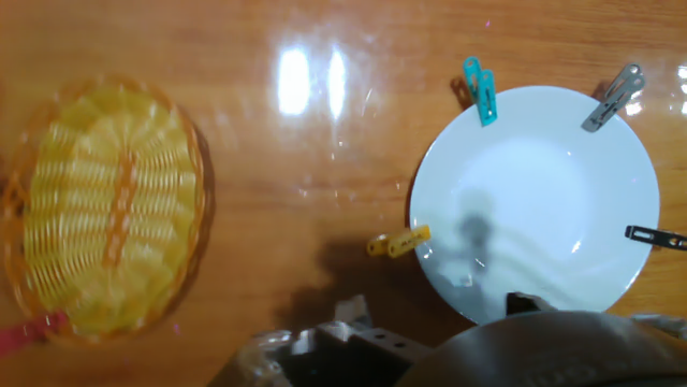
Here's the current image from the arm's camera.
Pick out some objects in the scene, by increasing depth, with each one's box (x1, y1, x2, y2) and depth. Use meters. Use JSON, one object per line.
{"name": "teal clothespin", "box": [464, 57, 497, 126], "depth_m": 0.354}
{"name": "gray clothespin", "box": [582, 63, 645, 132], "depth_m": 0.362}
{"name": "yellow clothespin", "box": [367, 226, 430, 258], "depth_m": 0.365}
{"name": "red clothespin", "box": [0, 312, 68, 358], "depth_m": 0.365}
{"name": "black clothespin", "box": [625, 226, 687, 250], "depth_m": 0.393}
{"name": "yellow wicker basket", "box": [2, 76, 205, 344], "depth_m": 0.406}
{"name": "white plate", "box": [410, 86, 659, 324], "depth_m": 0.423}

